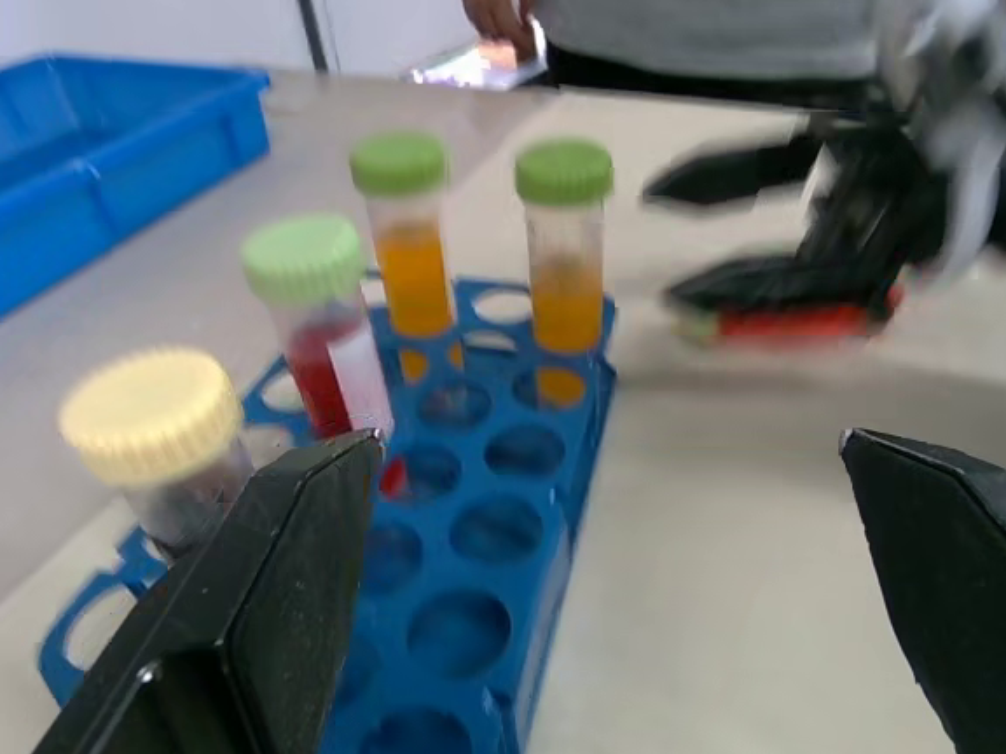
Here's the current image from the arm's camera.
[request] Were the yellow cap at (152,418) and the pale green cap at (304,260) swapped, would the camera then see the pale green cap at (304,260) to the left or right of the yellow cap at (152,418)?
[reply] left
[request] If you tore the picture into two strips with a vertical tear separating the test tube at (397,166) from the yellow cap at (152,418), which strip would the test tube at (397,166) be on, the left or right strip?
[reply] right
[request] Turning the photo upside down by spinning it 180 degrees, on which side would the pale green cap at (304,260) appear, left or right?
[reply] right
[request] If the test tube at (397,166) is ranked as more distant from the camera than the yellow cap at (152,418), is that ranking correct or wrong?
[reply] correct
